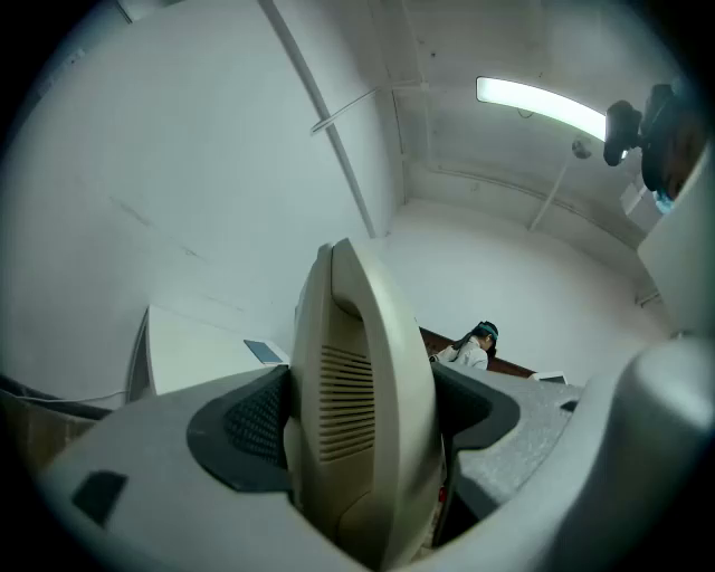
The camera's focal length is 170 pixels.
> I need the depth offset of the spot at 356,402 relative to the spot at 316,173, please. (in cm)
-90.3
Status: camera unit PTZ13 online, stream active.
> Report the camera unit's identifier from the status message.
PTZ13
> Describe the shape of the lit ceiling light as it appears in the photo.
It looks like a long, slightly curved strip.
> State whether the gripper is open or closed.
The gripper is closed around an object, with its jaws held apart by it.
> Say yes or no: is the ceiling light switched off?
No, it's lit.
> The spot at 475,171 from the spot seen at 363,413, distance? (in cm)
240.0
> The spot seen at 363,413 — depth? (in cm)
8.9
